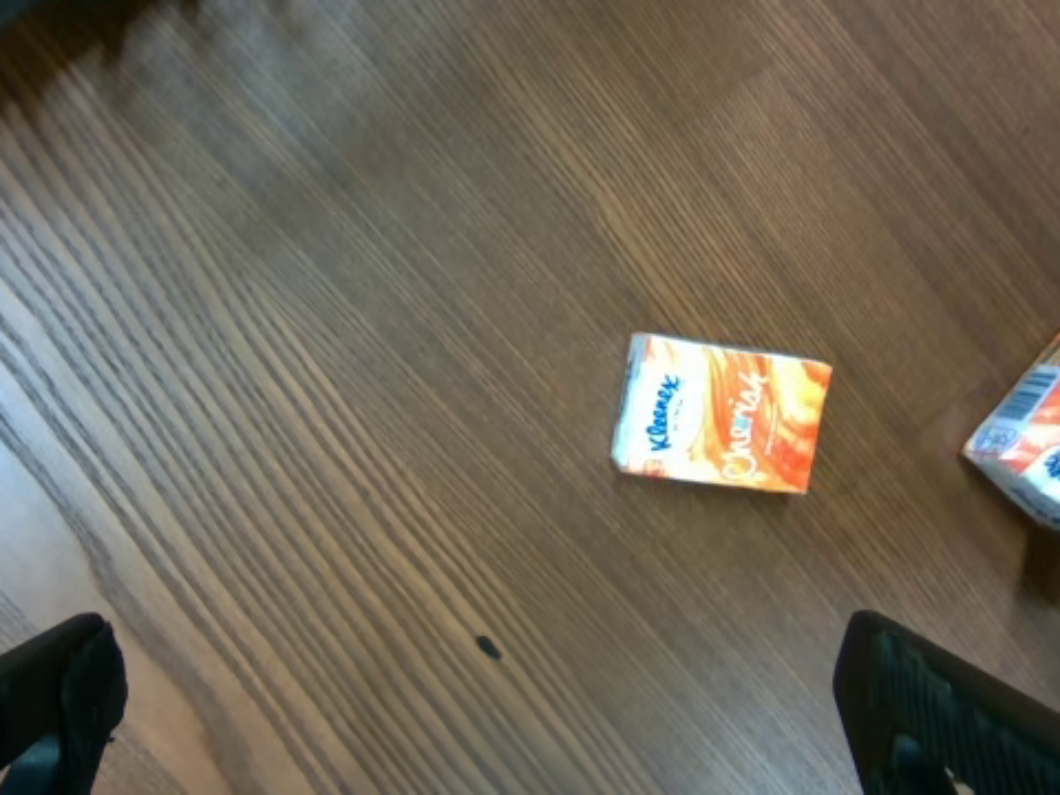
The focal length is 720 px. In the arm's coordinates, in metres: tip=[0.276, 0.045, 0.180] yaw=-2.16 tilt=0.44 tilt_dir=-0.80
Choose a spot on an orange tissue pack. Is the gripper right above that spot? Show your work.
Orange tissue pack: pixel (723, 405)
Where the gripper would land: (431, 469)
Offset right in the image ≈ 0.106 m
Offset up in the image ≈ 0.027 m
Image right, in the arm's axes = (cos(yaw), sin(yaw)) = (cos(-2.16), sin(-2.16)) = (-0.556, -0.831)
Image up, in the arm's axes = (-sin(yaw), cos(yaw)) = (0.831, -0.556)
Move = offset right * image right + offset up * image up = 0.106 * (-0.556, -0.831) + 0.027 * (0.831, -0.556) = (-0.036, -0.103) m
Target = tip + move = (0.276, 0.045) + (-0.036, -0.103) = (0.240, -0.058) m
Length of the move = sqrt((-0.036)^2 + (-0.103)^2) = 0.109 m
Lined up (within 0.02 m)? 0.109 >= 0.02, so no
